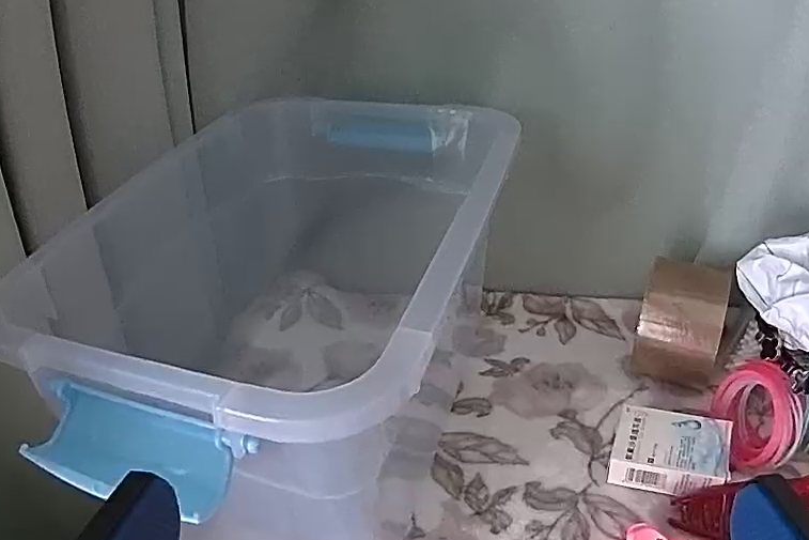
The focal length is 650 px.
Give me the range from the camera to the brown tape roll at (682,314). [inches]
15.3
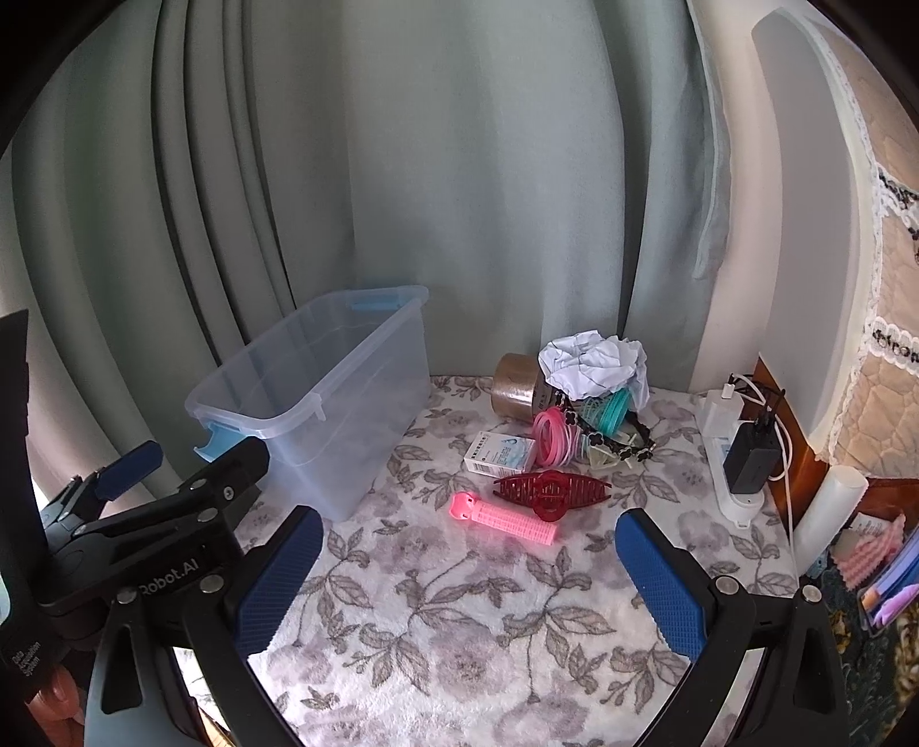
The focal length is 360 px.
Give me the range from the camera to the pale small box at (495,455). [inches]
14.6
